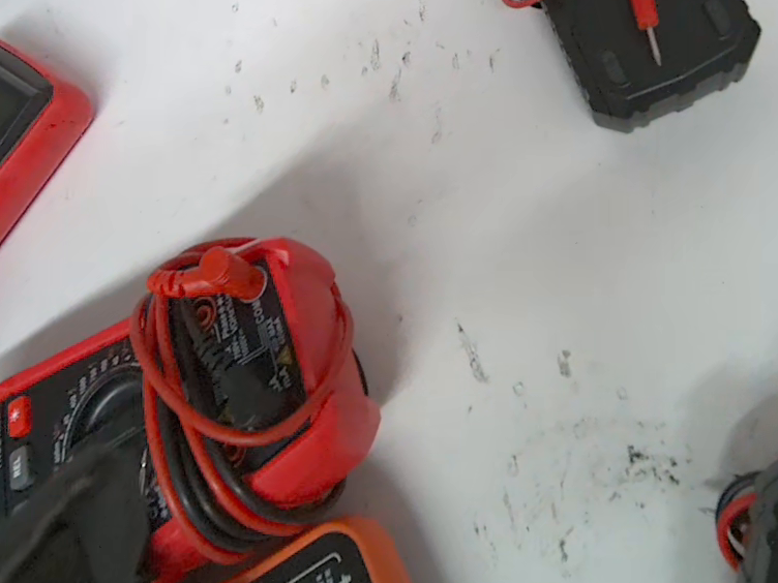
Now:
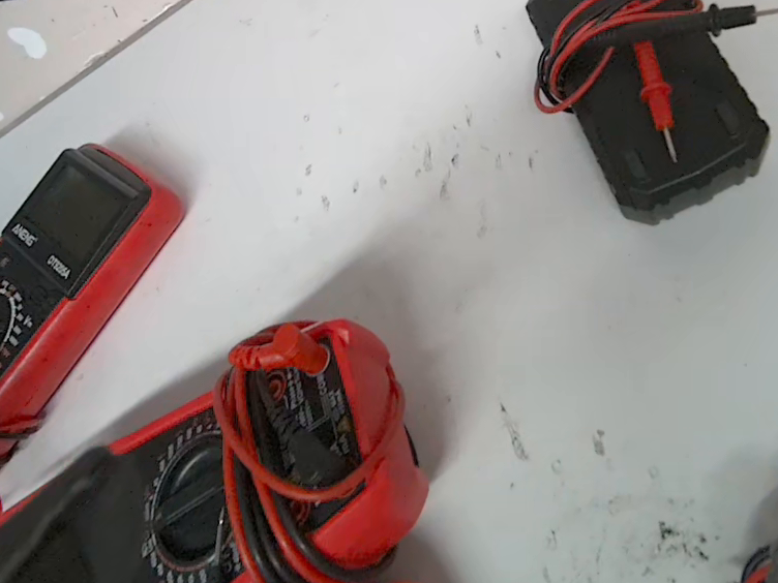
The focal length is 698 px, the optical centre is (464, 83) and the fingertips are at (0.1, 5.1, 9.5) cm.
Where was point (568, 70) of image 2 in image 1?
out of view
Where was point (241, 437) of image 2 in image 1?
[164, 373]
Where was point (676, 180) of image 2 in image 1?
[658, 85]
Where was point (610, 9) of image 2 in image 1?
out of view
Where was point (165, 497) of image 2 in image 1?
[78, 437]
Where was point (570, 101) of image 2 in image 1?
out of view
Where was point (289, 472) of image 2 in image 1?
[221, 411]
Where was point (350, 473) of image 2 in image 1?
[292, 413]
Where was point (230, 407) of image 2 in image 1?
[150, 339]
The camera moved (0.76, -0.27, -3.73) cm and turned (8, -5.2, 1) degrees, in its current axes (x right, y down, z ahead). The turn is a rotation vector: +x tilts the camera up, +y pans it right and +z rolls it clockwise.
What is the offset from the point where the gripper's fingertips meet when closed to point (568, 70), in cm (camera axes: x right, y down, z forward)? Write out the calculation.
In image 1: out of view, so can't triangulate
Depth by eye ≈ 31.0 cm
Right of the camera = (x − centre x) × depth / focal length = (568 − 464) × 31.0 / 698 = 4.6 cm
Down from the camera = (y − centre y) × depth / focal length = (70 − 83) × 31.0 / 698 = -0.6 cm
Offset = (right, down, depth) − fingertips = (4.6, -0.6, 31.0) − (0.1, 5.1, 9.5) = (4.5, -5.7, 21.5) cm
Would closing now pinch that exact spot? no
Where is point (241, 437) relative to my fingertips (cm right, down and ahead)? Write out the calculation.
In image 1: (164, 373)
Lens distortion: small, but non-square pixels can throw off triangulation
Depth by eye ≈ 23.9 cm
Right of the camera ≈ -7.7 cm
Down from the camera ≈ 11.4 cm
Offset = (right, down, depth) − fingertips = (-7.7, 11.4, 23.9) − (0.1, 5.1, 9.5) = (-7.8, 6.3, 14.4) cm
Would closing now pinch that exact spot? no
